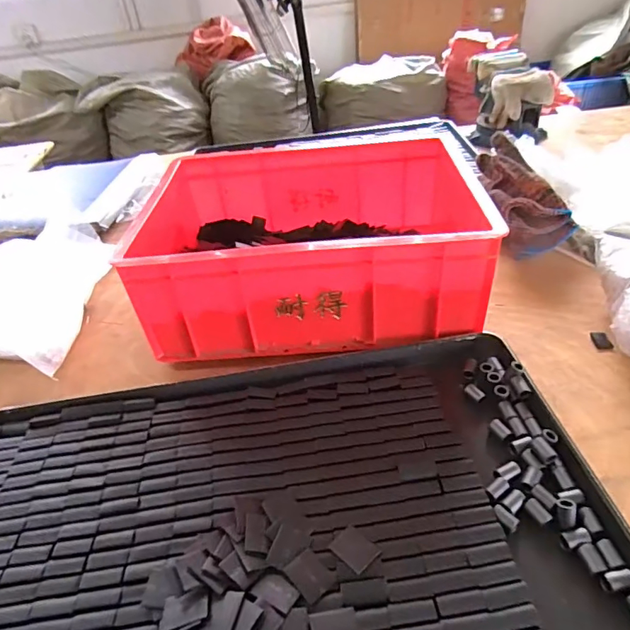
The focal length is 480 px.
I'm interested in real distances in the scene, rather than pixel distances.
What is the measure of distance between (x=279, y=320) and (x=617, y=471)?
0.354 m

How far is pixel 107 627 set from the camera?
350 mm

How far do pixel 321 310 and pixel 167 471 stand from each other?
226 millimetres

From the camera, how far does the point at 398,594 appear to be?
35.0 cm

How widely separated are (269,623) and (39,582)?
194mm

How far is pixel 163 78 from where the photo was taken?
7.301ft

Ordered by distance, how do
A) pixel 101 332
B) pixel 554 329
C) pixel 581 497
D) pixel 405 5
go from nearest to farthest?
1. pixel 581 497
2. pixel 554 329
3. pixel 101 332
4. pixel 405 5

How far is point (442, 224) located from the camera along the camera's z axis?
747 millimetres

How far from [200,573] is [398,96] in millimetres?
2254

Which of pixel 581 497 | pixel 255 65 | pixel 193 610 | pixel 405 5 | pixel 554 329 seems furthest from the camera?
pixel 405 5

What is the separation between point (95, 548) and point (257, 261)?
0.955 feet

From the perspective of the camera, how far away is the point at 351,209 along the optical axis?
0.755 meters

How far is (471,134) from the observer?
1.078 metres

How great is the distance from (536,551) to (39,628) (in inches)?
14.80

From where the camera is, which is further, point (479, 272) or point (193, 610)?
point (479, 272)

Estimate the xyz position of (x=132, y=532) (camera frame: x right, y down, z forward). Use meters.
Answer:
(-0.153, 0.183, 0.405)

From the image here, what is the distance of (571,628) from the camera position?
1.098 feet

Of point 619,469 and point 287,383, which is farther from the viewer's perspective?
point 287,383

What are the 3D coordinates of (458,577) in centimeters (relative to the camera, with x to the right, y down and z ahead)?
(10.5, 19.3, 35.4)

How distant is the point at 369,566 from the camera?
1.192 feet

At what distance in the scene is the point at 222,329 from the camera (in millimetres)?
547

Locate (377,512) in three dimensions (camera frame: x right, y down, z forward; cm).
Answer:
(5.2, 16.3, 39.8)

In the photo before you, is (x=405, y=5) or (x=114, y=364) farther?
(x=405, y=5)
